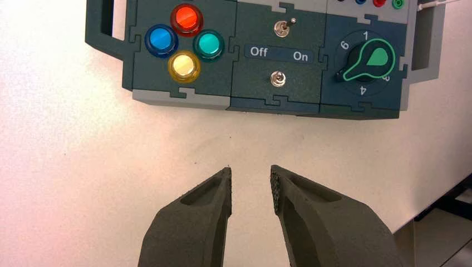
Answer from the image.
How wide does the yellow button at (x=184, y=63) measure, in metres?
About 0.032 metres, judging by the image.

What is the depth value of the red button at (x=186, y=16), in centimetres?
About 23.6 centimetres from the camera.

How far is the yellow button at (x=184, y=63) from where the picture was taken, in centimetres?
Approximately 23.9 centimetres.

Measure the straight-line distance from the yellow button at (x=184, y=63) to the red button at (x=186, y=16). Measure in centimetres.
4.6 centimetres

